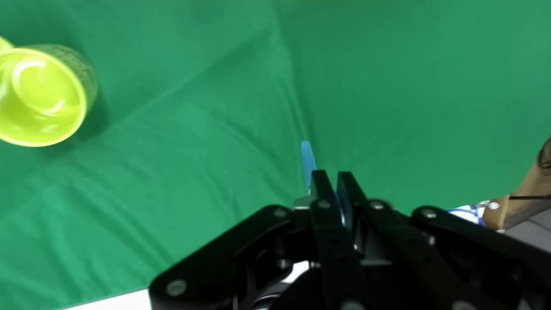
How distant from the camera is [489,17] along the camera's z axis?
1.678ft

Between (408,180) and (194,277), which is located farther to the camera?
(408,180)

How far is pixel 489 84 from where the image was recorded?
564 millimetres

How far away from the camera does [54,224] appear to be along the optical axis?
15.94 inches

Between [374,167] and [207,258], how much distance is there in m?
0.483

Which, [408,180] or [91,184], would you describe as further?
[408,180]

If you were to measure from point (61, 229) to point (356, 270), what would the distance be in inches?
17.60

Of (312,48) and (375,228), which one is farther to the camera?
(312,48)

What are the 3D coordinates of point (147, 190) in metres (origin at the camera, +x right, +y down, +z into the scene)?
(-0.177, 0.047, 0.430)

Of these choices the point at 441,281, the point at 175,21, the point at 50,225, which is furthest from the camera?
the point at 50,225

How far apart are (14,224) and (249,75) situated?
34.6 centimetres

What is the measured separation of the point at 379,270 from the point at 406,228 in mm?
20

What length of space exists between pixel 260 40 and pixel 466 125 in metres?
0.414

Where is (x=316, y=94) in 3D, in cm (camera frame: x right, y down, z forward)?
(5.8, -9.0, 46.2)

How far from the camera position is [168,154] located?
1.389 ft

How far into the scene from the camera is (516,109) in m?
0.609

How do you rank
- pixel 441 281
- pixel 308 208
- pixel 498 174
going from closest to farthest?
1. pixel 441 281
2. pixel 308 208
3. pixel 498 174

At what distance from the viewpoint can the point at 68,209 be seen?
1.326 ft

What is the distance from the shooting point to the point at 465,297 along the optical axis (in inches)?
2.85

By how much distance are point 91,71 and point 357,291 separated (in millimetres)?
381

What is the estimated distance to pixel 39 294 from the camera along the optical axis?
1.399 feet

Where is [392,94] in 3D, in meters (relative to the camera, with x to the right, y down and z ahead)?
(0.185, -0.100, 0.503)

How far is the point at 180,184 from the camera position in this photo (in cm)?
44.2
